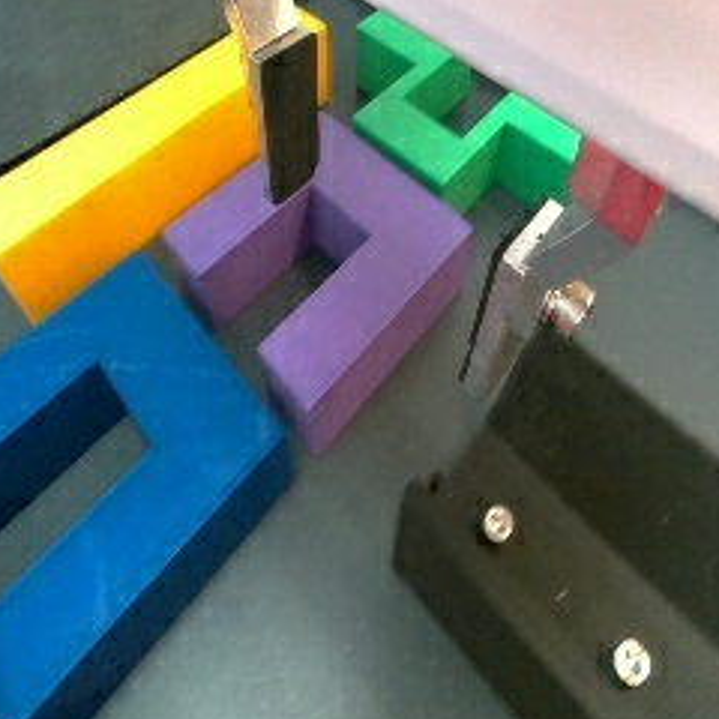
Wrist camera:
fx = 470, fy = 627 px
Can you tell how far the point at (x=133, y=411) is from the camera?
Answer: Approximately 17cm.
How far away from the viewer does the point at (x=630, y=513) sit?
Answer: Estimated at 17cm.
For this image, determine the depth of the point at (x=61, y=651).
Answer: That's 13cm.
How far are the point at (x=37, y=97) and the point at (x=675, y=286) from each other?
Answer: They're about 36cm apart.
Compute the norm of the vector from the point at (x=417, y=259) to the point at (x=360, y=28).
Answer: It's about 15cm.
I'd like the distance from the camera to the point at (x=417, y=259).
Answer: It's roughly 20cm from the lens.
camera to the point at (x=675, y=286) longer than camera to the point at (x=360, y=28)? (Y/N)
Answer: N
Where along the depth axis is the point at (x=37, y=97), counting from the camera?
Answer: The camera is 27cm from the point at (x=37, y=97).
